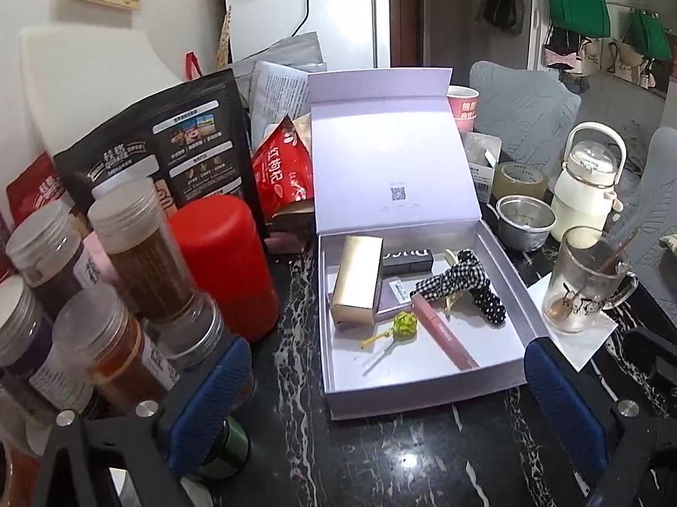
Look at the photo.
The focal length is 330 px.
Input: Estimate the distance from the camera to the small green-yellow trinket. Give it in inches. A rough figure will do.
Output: 14 inches
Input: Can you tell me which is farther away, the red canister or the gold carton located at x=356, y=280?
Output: The gold carton
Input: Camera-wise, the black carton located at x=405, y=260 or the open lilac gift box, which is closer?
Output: The open lilac gift box
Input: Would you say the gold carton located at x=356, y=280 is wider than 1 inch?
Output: Yes
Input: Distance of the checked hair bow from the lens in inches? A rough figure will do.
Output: 15 inches
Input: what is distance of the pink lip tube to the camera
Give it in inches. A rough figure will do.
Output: 14 inches
